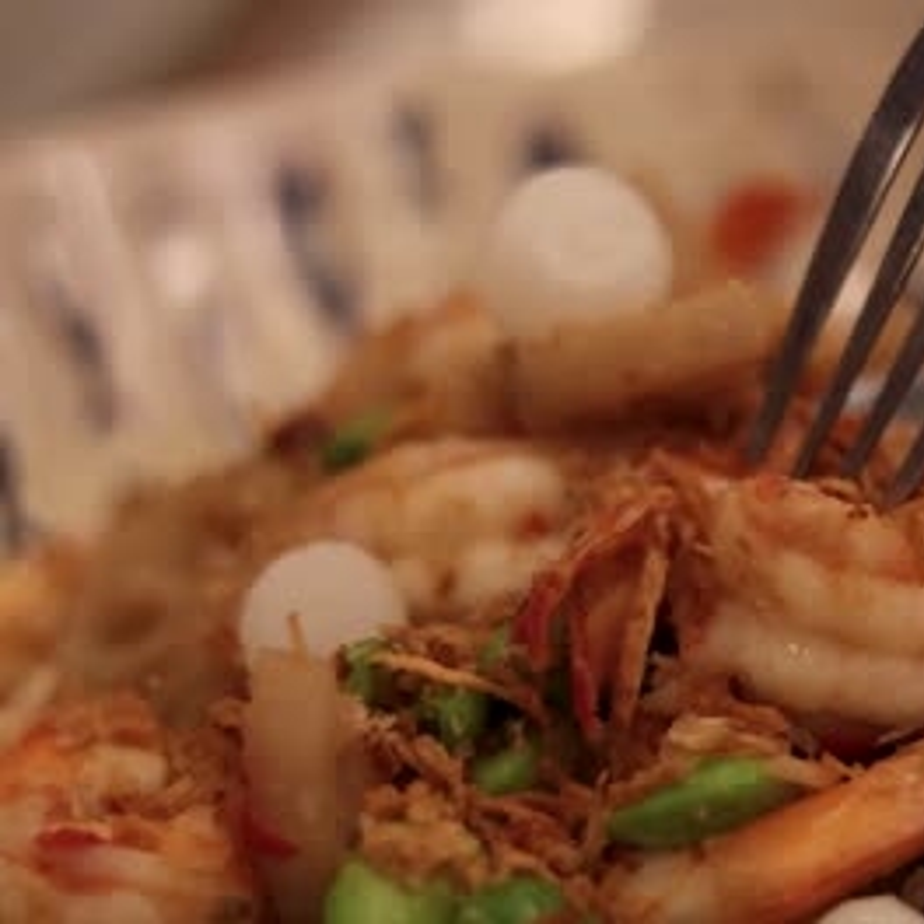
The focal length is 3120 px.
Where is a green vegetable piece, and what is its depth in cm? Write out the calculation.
Pixel: (701, 803)
Opposite edges: (610, 834), (778, 778)
Size in the image = sqrt((778 - 610)^2 + (834 - 778)^2) = 177 px
Physical size ≈ 1.8 cm
Depth = focal length * physical size / size in the image = 3120 * 1.8 / 177 = 31.7 cm
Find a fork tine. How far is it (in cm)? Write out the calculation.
Pixel: (841, 239)
Opposite edges: (747, 456), (915, 68)
Size in the image = sqrt((915 - 747)^2 + (456 - 68)^2) = 423 px
Physical size ≈ 4.9 cm
Depth = focal length * physical size / size in the image = 3120 * 4.9 / 423 = 36.1 cm
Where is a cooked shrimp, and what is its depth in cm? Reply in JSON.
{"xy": [887, 596], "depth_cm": 32.6}
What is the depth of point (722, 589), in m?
0.331
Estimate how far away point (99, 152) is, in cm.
48.5
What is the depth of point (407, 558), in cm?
35.6
